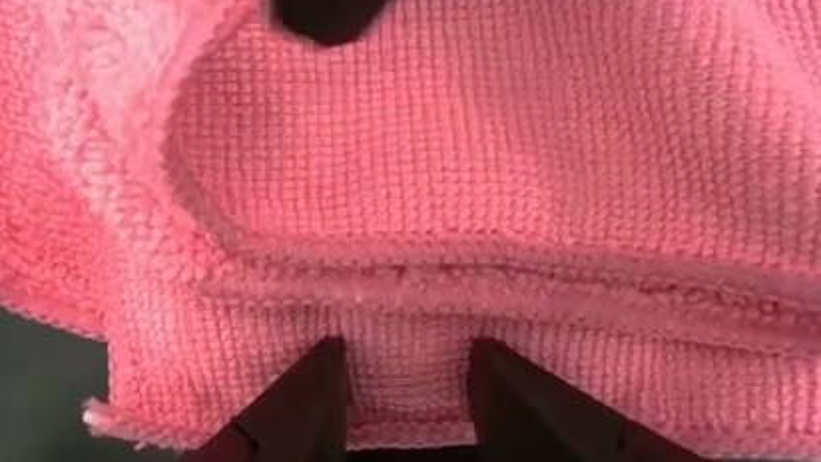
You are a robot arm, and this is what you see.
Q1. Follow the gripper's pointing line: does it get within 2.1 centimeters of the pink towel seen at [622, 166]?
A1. no

